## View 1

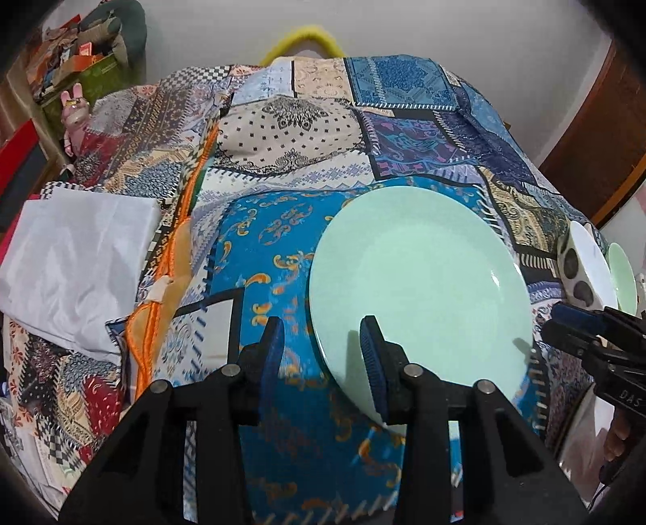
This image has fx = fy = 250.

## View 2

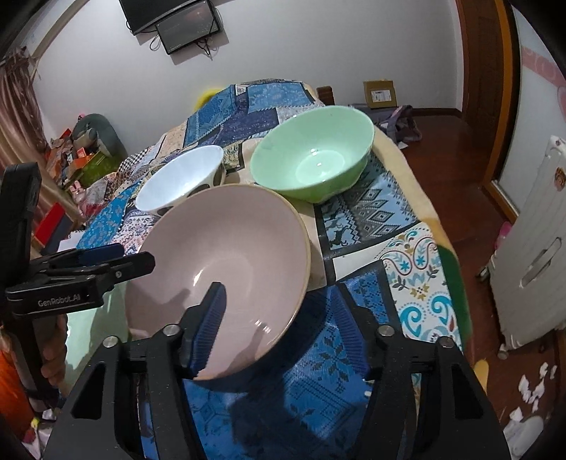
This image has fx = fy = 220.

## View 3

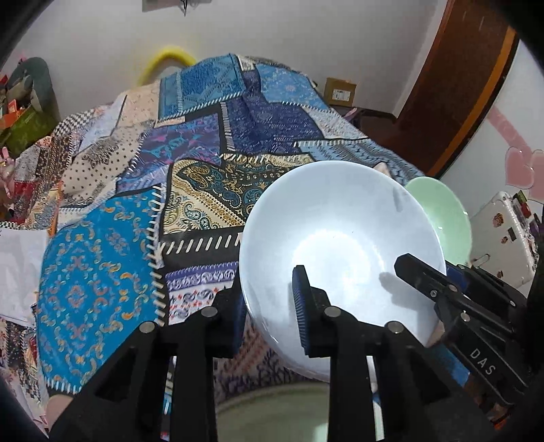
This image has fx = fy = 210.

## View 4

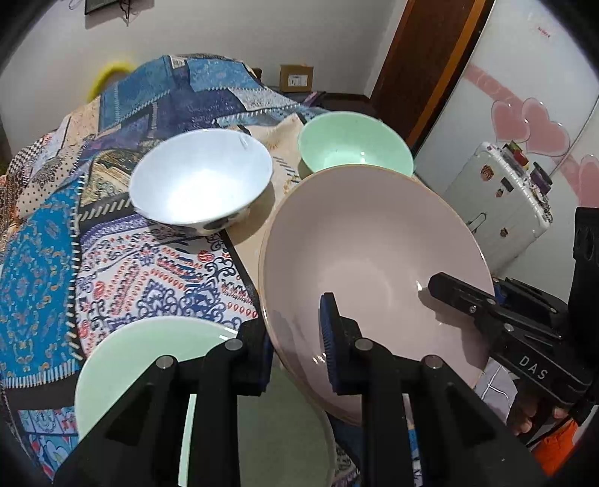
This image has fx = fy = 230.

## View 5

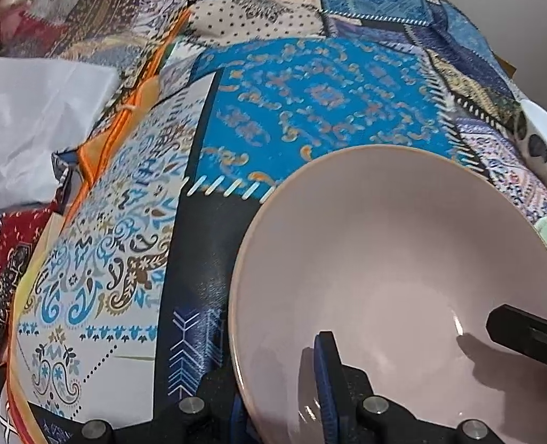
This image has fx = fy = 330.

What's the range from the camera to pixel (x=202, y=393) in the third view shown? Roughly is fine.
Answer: 4 centimetres.
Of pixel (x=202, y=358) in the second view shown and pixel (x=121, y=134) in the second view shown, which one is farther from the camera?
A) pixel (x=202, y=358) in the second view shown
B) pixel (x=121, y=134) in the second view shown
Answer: B)
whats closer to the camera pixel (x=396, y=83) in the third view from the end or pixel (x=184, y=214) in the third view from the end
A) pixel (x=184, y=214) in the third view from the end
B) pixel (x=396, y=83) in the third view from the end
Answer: A)
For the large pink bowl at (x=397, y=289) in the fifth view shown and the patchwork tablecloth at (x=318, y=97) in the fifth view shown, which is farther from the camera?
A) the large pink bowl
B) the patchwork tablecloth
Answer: B)
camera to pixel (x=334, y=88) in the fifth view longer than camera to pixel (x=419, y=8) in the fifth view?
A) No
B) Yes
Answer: A)
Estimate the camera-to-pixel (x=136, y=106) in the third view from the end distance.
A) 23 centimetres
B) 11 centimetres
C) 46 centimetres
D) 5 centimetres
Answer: C)
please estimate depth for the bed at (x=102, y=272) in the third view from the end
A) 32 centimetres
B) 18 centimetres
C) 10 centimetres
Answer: B)
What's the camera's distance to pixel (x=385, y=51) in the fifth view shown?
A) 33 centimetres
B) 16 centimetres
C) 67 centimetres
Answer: A)
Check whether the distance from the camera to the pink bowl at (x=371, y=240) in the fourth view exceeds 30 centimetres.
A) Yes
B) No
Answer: B)
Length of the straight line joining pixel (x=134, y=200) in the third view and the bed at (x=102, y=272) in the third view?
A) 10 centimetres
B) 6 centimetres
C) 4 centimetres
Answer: A)
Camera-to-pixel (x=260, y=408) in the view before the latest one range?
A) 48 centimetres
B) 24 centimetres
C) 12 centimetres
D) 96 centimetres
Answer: C)
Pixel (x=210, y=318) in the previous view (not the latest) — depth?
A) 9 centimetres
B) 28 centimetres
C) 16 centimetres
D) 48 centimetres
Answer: C)
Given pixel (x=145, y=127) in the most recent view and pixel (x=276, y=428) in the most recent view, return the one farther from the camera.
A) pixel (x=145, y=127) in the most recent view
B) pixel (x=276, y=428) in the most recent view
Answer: A)
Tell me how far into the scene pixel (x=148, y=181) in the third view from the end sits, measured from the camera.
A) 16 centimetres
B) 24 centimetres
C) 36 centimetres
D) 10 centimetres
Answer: B)
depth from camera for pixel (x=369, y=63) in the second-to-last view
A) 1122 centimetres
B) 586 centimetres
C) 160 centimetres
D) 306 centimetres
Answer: C)
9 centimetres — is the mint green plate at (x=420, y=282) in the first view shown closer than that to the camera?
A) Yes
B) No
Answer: B)
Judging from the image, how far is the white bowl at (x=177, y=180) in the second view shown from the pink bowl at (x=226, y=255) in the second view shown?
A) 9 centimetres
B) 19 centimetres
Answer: B)
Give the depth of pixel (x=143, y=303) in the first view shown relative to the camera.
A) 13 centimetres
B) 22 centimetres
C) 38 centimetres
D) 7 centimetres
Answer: B)
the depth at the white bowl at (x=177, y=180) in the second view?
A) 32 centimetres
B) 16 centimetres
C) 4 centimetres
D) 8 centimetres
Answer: A)
